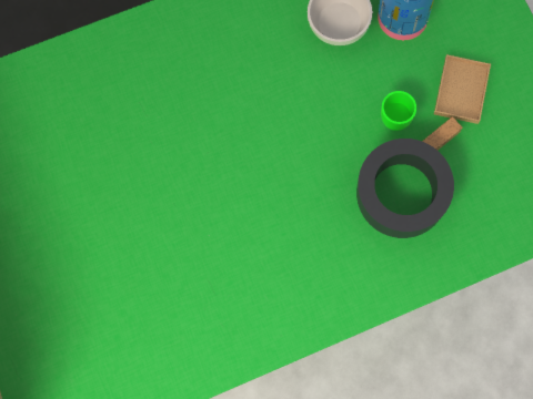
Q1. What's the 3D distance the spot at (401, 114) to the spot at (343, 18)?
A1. about 15.3 cm

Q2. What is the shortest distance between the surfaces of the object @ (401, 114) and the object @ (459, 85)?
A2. about 2.7 cm

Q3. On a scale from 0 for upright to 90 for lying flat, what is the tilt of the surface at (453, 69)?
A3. about 90°

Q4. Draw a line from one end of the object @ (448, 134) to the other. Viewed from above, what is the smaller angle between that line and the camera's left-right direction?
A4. about 38°

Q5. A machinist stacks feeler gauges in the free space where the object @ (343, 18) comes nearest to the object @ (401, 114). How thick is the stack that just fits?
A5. about 8.5 cm

